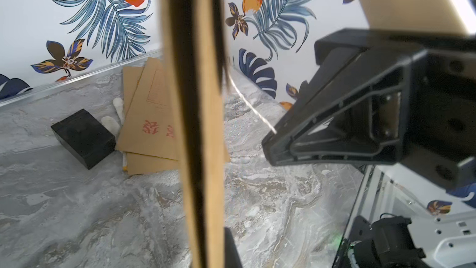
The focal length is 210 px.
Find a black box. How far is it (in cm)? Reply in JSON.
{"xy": [83, 138], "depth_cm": 41.0}
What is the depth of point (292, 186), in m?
0.533
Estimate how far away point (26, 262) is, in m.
0.314
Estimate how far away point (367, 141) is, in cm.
12.6
